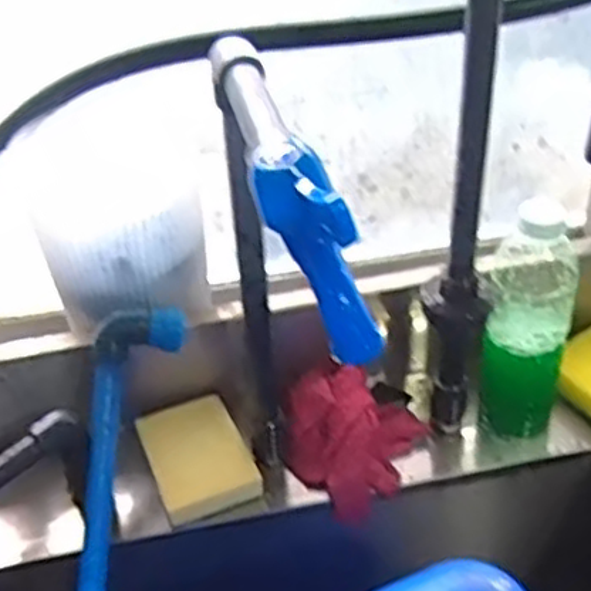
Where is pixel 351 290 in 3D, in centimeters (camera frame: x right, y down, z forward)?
(2.2, -0.2, 33.5)

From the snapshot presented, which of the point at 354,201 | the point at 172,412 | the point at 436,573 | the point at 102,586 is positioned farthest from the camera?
the point at 354,201

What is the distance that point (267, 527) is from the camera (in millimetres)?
691

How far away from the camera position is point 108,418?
2.145ft

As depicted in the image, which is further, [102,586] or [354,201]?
[354,201]

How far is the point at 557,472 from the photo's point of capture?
71.1 cm

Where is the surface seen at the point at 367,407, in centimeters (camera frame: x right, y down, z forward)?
(5.7, 8.9, 69.9)

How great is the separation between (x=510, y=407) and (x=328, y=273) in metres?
0.427

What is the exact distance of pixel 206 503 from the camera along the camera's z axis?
26.41 inches

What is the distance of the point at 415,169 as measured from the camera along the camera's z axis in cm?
80.7

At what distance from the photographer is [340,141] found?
0.775 meters

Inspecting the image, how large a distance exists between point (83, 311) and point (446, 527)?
1.113ft

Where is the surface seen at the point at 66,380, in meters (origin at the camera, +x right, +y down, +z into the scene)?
(-0.185, 0.068, 0.693)

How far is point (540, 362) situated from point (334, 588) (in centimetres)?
24.1

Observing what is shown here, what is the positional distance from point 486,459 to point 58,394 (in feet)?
1.185

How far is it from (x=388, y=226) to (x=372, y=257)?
37 millimetres

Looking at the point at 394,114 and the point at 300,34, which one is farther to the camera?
the point at 394,114

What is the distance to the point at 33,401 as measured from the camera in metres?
0.695

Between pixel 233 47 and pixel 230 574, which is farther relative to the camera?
pixel 230 574

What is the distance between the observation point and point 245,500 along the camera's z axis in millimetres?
679

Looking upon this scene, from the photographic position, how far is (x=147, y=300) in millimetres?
679

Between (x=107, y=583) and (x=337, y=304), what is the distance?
412mm

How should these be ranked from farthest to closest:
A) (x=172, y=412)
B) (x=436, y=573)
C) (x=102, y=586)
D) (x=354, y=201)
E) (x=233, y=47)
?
(x=354, y=201)
(x=172, y=412)
(x=102, y=586)
(x=436, y=573)
(x=233, y=47)
